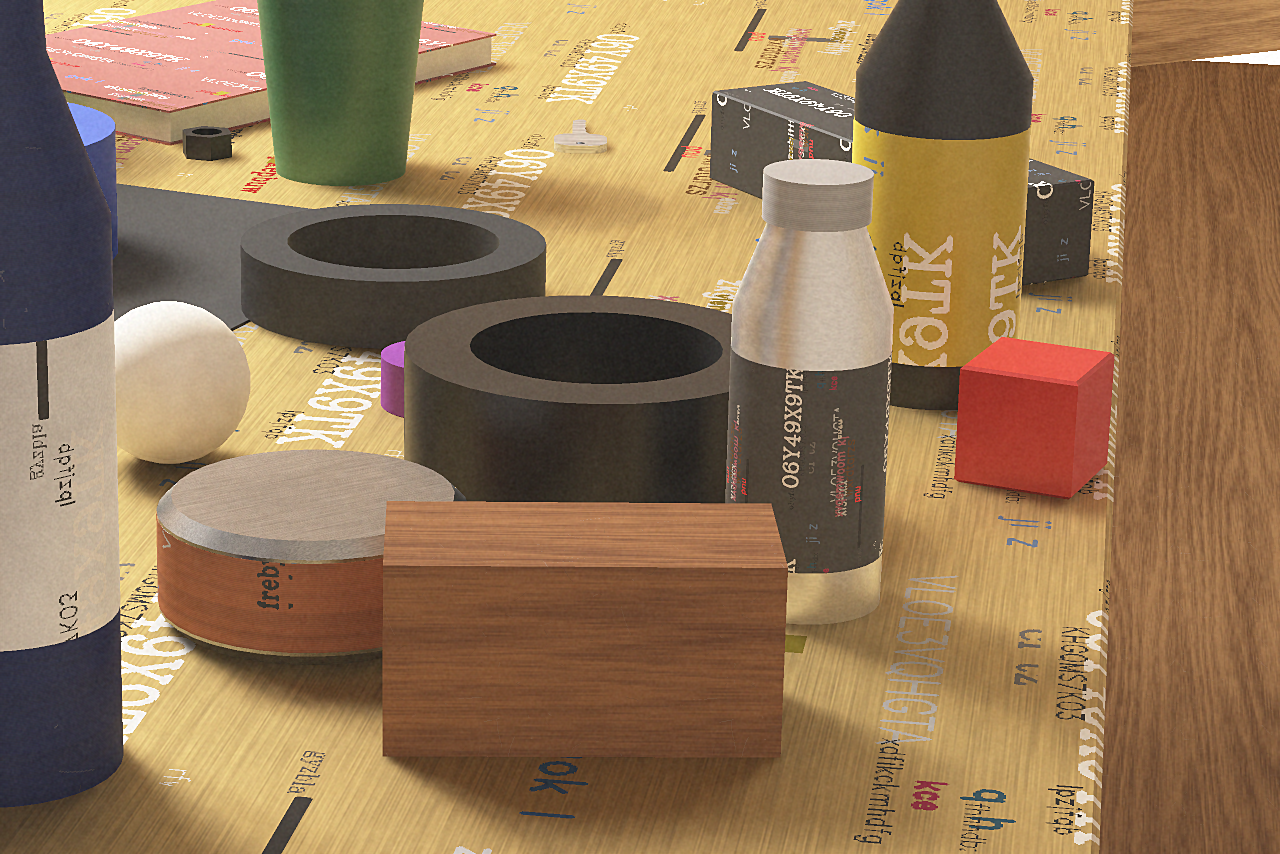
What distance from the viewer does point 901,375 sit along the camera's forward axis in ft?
3.79

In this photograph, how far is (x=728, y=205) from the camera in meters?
1.41

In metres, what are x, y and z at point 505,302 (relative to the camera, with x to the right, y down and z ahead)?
(-0.042, -0.039, 1.091)

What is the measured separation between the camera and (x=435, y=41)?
1.64m

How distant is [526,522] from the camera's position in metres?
0.89

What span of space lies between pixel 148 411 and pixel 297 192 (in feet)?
1.22

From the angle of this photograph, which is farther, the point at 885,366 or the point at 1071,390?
the point at 1071,390

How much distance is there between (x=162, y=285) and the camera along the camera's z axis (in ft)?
4.18

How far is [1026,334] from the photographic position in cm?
124.5

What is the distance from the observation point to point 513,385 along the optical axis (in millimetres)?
1007

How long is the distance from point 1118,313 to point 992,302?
0.14 meters

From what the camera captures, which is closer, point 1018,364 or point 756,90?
point 1018,364

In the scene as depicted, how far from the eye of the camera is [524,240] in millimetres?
1254

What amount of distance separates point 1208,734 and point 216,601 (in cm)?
209.7

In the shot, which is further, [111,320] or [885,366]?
[885,366]

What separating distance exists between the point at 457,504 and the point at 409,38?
0.56 metres

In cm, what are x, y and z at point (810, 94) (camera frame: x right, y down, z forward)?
(7.0, -13.7, 144.2)

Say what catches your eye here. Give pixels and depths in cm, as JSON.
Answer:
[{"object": "cube", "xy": [1034, 417], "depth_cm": 106.8}]
